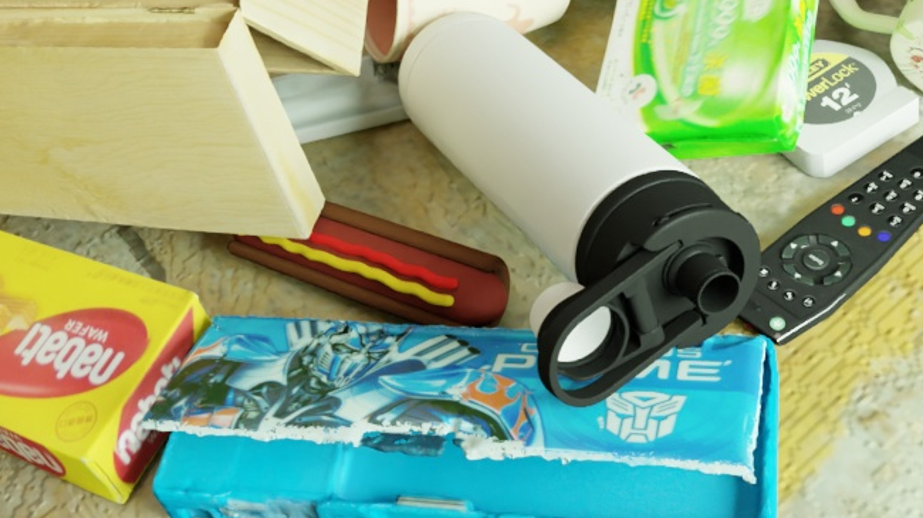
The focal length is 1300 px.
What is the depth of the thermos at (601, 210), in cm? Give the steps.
Opposite edges: (449, 13), (634, 376)
Physical span across the view ~ 17.7 cm
Span in the image = sqrt((634 - 449)**2 + (376 - 13)**2) = 407 px
Distance = focal length * physical span / span in the image = 1300 * 17.7 / 407 = 56.5 cm
